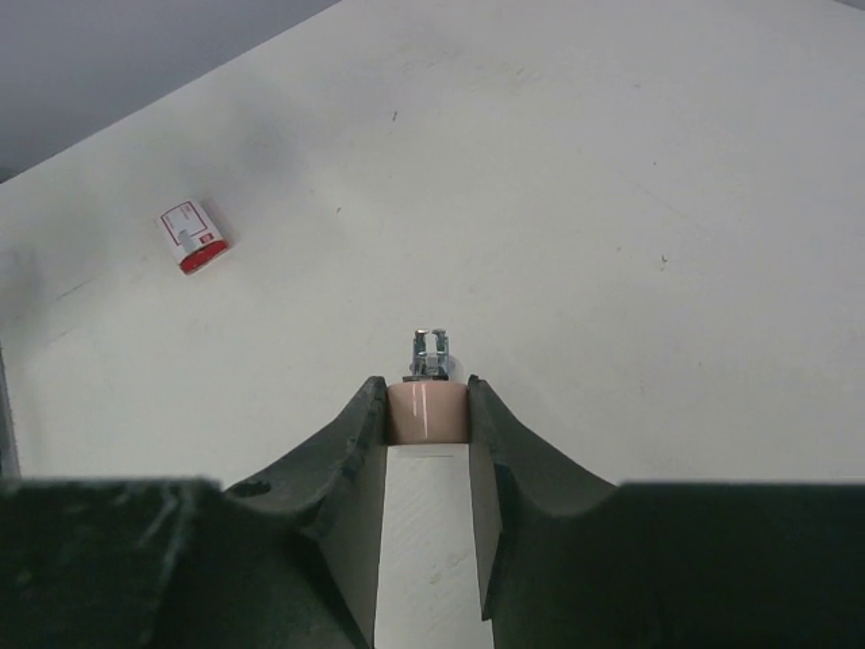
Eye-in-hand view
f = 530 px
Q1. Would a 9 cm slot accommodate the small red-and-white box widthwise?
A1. Yep

